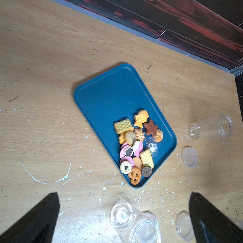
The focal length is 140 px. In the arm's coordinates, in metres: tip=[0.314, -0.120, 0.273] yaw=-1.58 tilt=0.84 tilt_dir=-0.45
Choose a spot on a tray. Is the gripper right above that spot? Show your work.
Tray: pixel (107, 98)
Spot straight below the gripper: (74, 173)
Error right in the picture: about 0.074 m
Error up in the picture: about 0.192 m
Picture right, in the arm's axes = (cos(yaw), sin(yaw)) = (cos(-1.58), sin(-1.58)) = (-0.009, -1.000)
Picture up, in the arm's axes = (-sin(yaw), cos(yaw)) = (1.000, -0.009)
Move = error right * picture right + error up * picture up = 0.074 * (-0.009, -1.000) + 0.192 * (1.000, -0.009) = (0.191, -0.076) m
Target = tip + move = (0.314, -0.120) + (0.191, -0.076) = (0.505, -0.196) m
Distance to move = sqrt(0.191^2 + (-0.076)^2) = 0.206 m
Lined up (within 0.02 m)? 0.206 >= 0.02, so no
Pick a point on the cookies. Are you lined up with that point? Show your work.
Cookies: pixel (135, 147)
Spot straight below the gripper: (74, 173)
Error right in the picture: about 0.145 m
Error up in the picture: about 0.059 m
Picture right, in the arm's axes = (cos(yaw), sin(yaw)) = (cos(-1.58), sin(-1.58)) = (-0.009, -1.000)
Picture up, in the arm's axes = (-sin(yaw), cos(yaw)) = (1.000, -0.009)
Move = error right * picture right + error up * picture up = 0.145 * (-0.009, -1.000) + 0.059 * (1.000, -0.009) = (0.058, -0.146) m
Target = tip + move = (0.314, -0.120) + (0.058, -0.146) = (0.372, -0.266) m
Distance to move = sqrt(0.058^2 + (-0.146)^2) = 0.157 m
Lined up (within 0.02 m)? 0.157 >= 0.02, so no
